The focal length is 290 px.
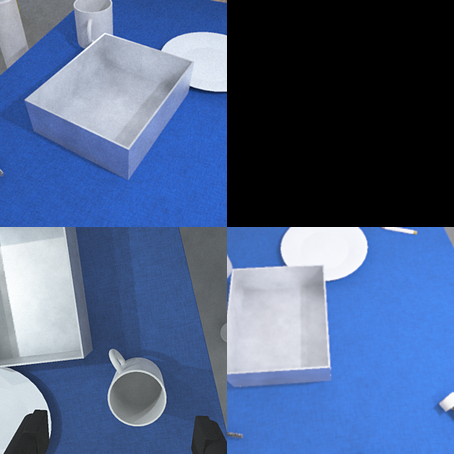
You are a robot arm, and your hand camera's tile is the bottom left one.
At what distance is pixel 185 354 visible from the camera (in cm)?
52.7

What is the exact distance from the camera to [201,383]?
53.1 centimetres

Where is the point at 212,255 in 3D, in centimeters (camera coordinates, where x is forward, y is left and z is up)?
(117.7, -40.6, 35.0)

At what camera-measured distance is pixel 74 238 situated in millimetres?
497

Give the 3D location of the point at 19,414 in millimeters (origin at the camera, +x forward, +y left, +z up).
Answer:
(574, 186, -146)

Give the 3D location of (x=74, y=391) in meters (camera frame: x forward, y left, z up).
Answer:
(0.560, 0.076, -0.098)

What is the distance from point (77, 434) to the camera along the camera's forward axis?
0.571m

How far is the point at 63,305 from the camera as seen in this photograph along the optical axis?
53.6 centimetres

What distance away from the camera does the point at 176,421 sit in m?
0.546

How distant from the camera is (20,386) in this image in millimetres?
557

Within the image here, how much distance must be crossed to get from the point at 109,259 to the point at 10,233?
185 mm

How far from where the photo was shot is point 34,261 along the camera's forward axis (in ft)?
1.743

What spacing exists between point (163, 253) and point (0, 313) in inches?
12.67

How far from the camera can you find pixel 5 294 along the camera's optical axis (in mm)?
545
